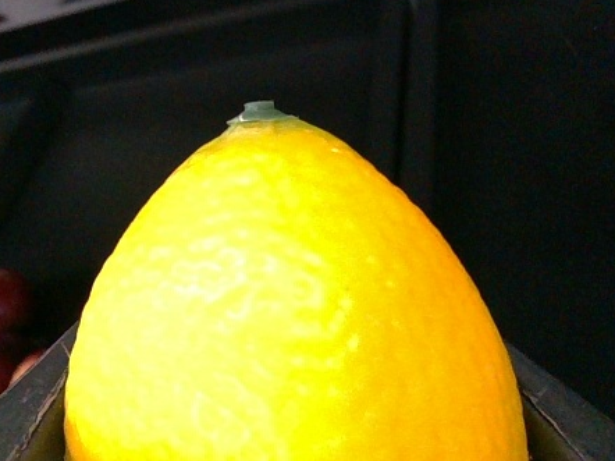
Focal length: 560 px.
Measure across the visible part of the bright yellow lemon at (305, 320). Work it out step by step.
Actual size ≈ 5.5 cm
Opposite edges: (81, 320), (491, 320)
Size in pixels = 491 - 81 = 410 px
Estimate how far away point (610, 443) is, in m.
0.067
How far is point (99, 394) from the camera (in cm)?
6.8
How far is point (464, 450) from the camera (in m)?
0.061
